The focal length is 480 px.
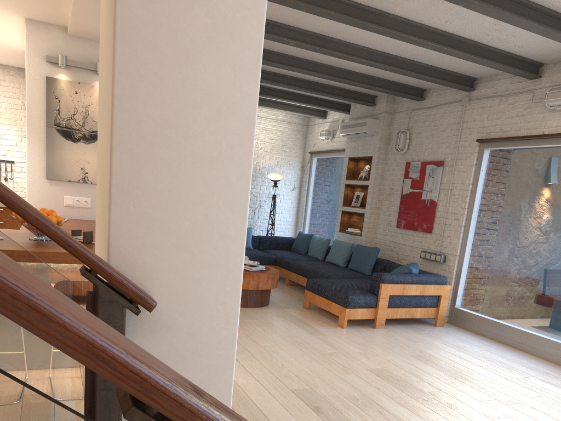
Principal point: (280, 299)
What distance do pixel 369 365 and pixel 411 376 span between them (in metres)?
0.38

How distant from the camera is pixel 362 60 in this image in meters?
5.12

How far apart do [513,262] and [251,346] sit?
3.23m

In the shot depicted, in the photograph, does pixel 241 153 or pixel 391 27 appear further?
pixel 391 27

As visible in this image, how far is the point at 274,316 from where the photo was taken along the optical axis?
5656mm

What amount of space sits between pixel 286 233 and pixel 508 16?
262 inches

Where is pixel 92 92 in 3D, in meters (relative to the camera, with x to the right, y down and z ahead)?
(-1.96, -2.16, 4.98)

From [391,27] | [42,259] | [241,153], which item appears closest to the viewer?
[241,153]

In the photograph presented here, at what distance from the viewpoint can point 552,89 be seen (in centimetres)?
479

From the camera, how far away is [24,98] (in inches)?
277

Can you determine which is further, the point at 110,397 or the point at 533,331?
the point at 533,331

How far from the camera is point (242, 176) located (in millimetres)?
1576

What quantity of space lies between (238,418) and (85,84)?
17.2 feet

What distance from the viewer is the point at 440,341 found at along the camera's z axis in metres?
5.33

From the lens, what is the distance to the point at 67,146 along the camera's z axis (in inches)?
197

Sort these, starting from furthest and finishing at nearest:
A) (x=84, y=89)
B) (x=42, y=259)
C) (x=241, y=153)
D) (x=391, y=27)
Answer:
1. (x=84, y=89)
2. (x=391, y=27)
3. (x=42, y=259)
4. (x=241, y=153)

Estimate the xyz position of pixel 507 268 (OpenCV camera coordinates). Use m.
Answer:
(2.64, -0.36, 5.56)

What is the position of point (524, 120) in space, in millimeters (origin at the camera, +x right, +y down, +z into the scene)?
(2681, -1968, 5246)

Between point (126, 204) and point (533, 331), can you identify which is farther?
point (533, 331)

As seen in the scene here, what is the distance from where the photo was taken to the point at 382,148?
731cm

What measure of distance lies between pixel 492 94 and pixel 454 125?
615 mm

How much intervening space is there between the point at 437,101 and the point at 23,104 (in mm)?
5939

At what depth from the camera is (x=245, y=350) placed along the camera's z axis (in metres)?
4.35
